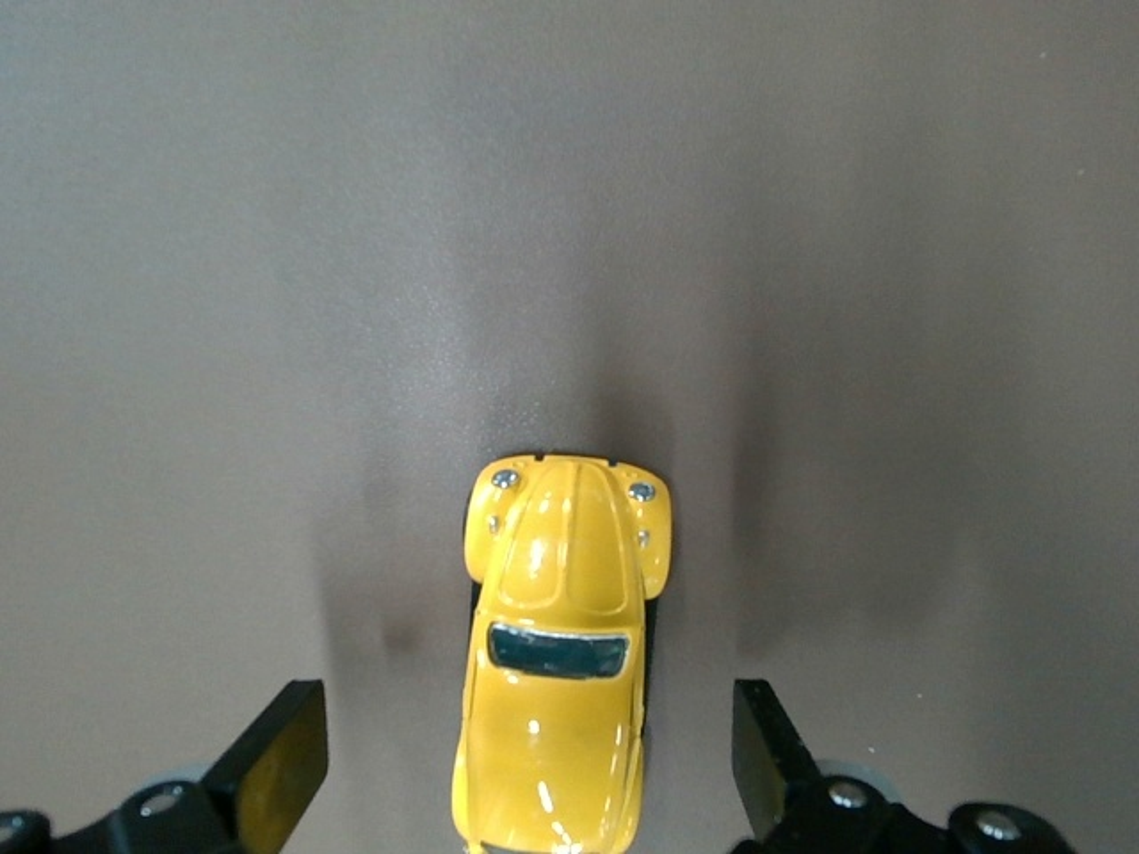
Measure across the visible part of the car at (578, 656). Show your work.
Physical span ≈ 3.9 cm
Edge pixels: (469, 652), (648, 660)
Apparent span = √((648 - 469)² + (660 - 652)²) = 179 px
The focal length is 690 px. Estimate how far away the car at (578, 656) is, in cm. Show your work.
Distance = focal length · physical span / apparent span = 690 · 3.9 / 179 = 15.0 cm
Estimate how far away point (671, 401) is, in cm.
16.6
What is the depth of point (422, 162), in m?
0.161
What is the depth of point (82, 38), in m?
0.160
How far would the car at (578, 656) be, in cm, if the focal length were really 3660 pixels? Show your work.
Distance = focal length · physical span / apparent span = 3660 · 3.9 / 179 = 79.7 cm
